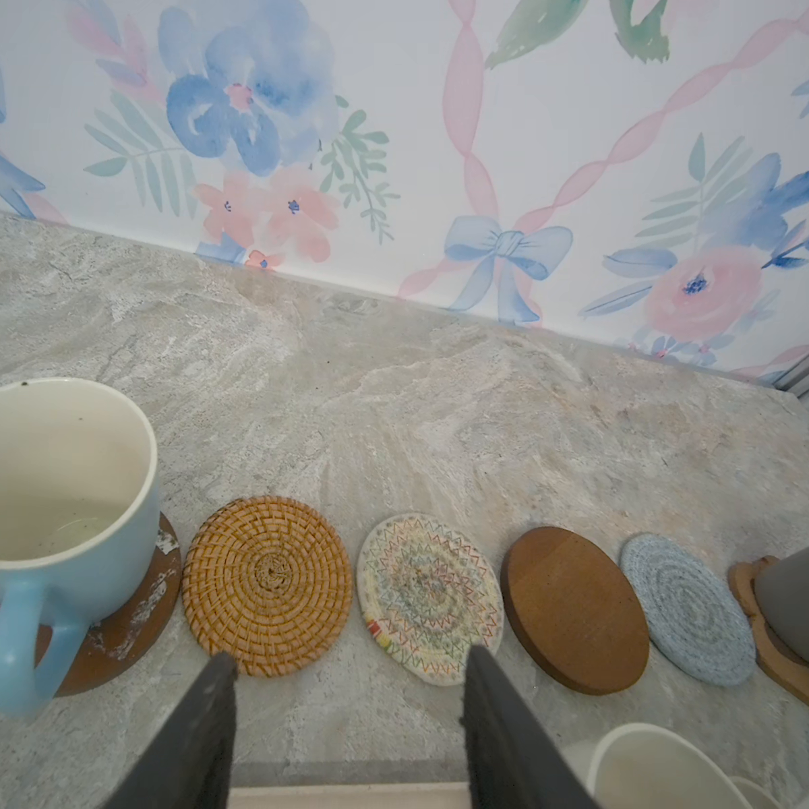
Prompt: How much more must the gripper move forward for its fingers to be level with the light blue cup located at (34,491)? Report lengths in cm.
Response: 13.0

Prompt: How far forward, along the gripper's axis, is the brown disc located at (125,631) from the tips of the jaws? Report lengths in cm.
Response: 10.9

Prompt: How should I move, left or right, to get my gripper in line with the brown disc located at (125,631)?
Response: left

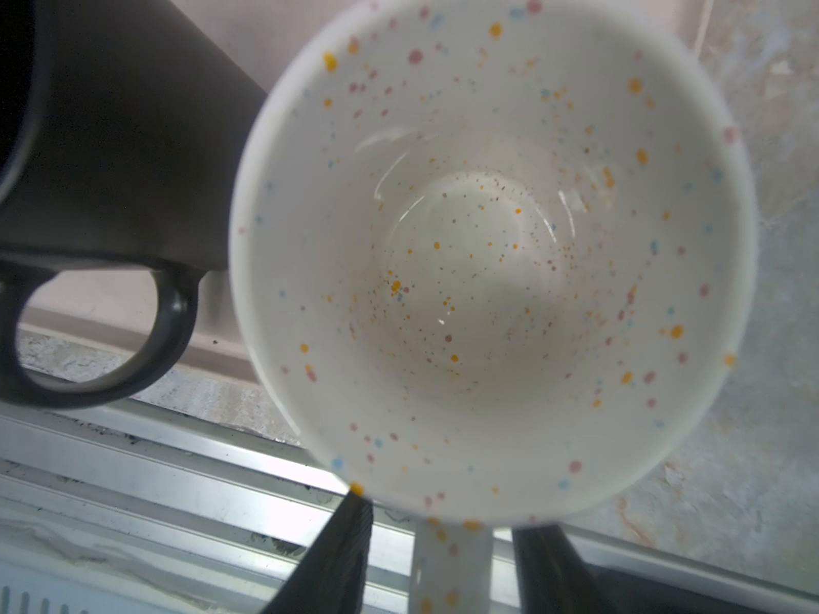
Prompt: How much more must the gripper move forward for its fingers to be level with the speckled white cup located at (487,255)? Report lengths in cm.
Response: 8.0

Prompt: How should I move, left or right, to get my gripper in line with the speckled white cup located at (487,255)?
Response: right

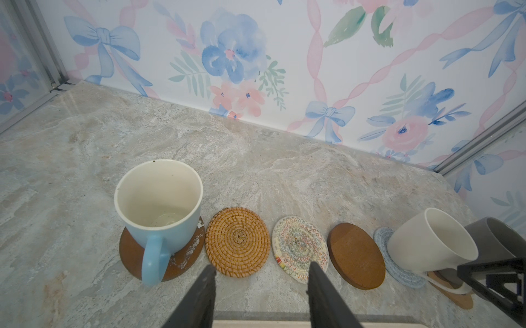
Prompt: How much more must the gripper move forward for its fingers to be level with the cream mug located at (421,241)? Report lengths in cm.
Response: 15.3

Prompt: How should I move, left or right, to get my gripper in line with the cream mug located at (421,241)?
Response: right

